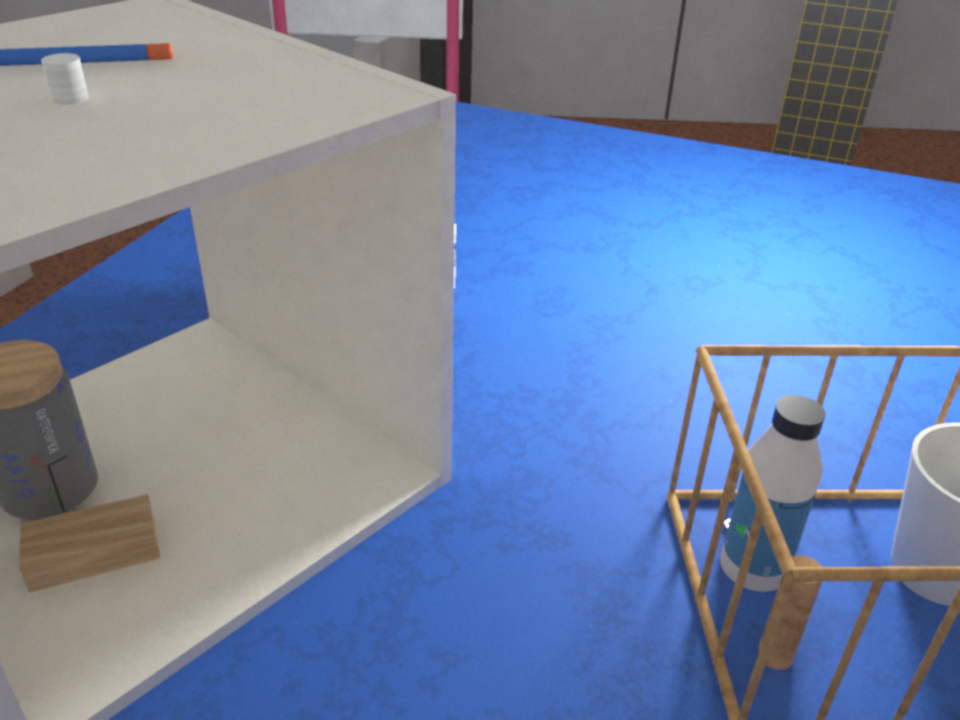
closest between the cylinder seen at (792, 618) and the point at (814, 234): cylinder seen at (792, 618)
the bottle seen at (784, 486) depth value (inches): 22
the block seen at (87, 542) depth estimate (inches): 24
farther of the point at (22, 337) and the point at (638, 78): point at (638, 78)
